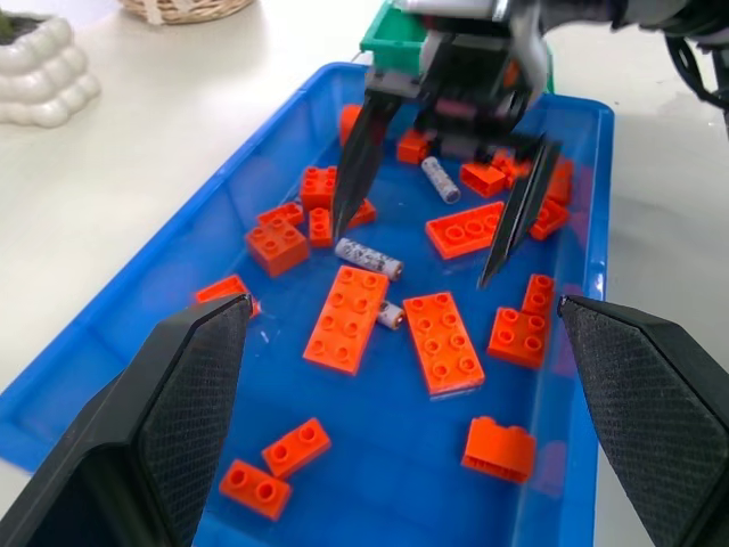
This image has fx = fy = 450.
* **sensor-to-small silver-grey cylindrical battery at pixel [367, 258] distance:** 28cm
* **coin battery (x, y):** coin battery not found
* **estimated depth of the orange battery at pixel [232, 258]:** can't see any orange battery
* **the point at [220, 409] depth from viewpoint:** 8cm
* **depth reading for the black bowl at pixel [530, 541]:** black bowl not found
